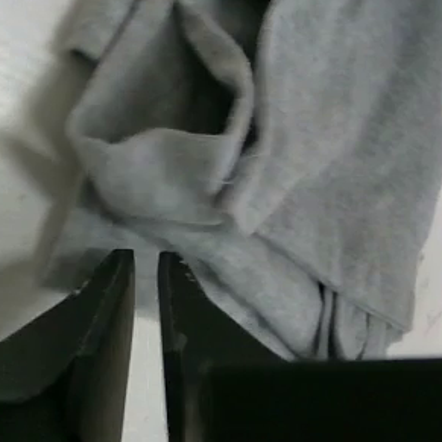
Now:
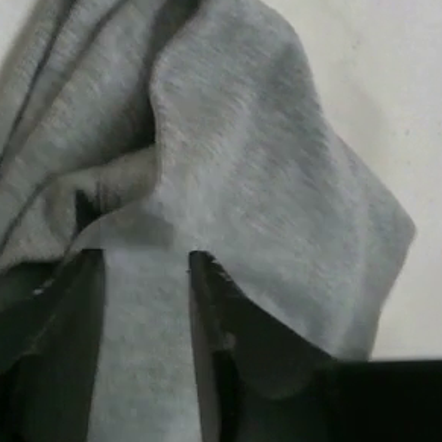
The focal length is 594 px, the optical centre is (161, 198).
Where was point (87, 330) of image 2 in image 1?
on the gripper
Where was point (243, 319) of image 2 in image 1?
on the gripper
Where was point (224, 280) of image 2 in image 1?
on the gripper
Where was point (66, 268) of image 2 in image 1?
on the gripper
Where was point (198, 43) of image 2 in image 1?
out of view
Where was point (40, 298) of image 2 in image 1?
on the gripper
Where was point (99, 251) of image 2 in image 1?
on the gripper
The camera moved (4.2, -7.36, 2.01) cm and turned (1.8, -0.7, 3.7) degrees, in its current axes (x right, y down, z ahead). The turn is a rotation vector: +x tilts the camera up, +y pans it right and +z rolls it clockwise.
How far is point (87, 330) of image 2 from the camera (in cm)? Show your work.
In image 1: it moves with the camera, so can't triangulate
Depth by eye ≈ 12.2 cm
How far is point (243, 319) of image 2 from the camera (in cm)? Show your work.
In image 1: it moves with the camera, so can't triangulate
Depth by eye ≈ 9.6 cm
